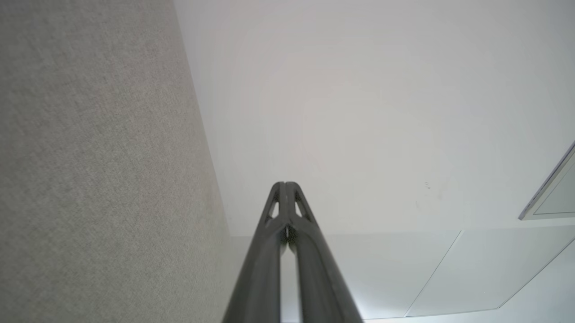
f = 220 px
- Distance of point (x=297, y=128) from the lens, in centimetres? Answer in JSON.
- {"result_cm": 60.6}
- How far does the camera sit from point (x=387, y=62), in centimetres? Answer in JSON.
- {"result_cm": 50.0}
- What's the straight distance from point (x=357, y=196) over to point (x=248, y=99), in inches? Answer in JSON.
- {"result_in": 18.5}
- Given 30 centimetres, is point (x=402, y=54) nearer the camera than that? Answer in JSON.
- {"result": false}
